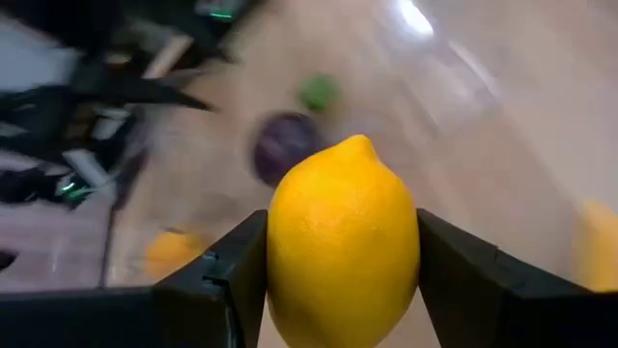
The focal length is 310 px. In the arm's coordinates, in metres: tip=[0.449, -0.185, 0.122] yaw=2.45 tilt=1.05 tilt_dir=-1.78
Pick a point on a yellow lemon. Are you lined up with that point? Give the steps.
Yellow lemon: pixel (344, 246)
Spot straight below the gripper: (337, 228)
Gap right in the image ≈ 0.016 m
Gap up in the image ≈ -0.014 m
Image right, in the arm's axes = (cos(yaw), sin(yaw)) = (cos(2.45), sin(2.45)) = (-0.770, 0.638)
Image up, in the arm's axes = (-sin(yaw), cos(yaw)) = (-0.638, -0.770)
Move = gap right × image right + gap up × image up = 0.016 × (-0.770, 0.638) + (-0.014) × (-0.638, -0.770) = (-0.003, 0.021) m
Target = tip + move = (0.449, -0.185) + (-0.003, 0.021) = (0.446, -0.164) m
Length of the move = √((-0.003)² + 0.021²) = 0.021 m
Lined up (within 0.02 m)? 0.021 ≥ 0.02, so no
